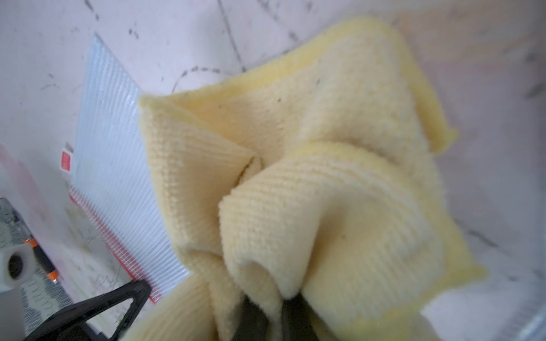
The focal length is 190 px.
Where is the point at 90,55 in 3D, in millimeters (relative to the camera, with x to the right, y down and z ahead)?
(-109, -64, 116)

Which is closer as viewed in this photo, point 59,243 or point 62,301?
point 59,243

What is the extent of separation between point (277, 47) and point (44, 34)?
6.75 inches

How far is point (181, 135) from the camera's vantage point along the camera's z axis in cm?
6.0

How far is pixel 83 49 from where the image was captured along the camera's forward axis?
4.60 inches

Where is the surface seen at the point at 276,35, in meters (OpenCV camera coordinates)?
(0.002, -0.045, 0.069)

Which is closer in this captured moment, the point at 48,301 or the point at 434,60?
the point at 434,60

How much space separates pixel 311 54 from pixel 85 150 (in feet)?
0.653

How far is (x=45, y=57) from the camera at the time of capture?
0.453 ft

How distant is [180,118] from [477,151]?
0.091m

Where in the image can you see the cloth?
(295, 177)

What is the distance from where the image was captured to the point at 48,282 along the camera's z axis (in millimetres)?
451

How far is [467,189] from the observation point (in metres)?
0.061

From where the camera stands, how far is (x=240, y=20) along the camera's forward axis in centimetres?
7.2

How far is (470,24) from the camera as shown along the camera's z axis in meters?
0.048

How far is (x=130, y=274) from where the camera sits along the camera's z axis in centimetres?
22.4

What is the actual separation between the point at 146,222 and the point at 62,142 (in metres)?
0.112

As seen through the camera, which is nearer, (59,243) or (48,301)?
(59,243)
